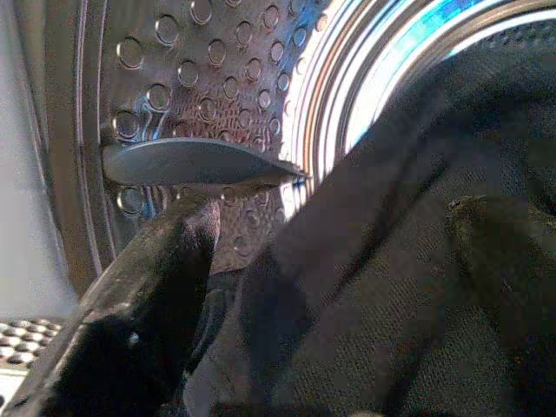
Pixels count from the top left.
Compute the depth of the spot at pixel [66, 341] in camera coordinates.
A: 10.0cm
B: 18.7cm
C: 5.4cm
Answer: C: 5.4cm
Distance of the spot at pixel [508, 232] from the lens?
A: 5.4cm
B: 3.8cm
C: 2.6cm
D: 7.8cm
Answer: D: 7.8cm
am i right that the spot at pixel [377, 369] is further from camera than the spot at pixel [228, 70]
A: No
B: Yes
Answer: A: No
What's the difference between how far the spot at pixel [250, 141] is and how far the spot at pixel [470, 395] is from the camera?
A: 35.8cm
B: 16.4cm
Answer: A: 35.8cm
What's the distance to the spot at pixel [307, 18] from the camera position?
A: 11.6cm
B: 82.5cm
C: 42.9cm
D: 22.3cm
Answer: C: 42.9cm
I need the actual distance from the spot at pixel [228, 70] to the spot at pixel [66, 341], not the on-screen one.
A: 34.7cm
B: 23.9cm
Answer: A: 34.7cm
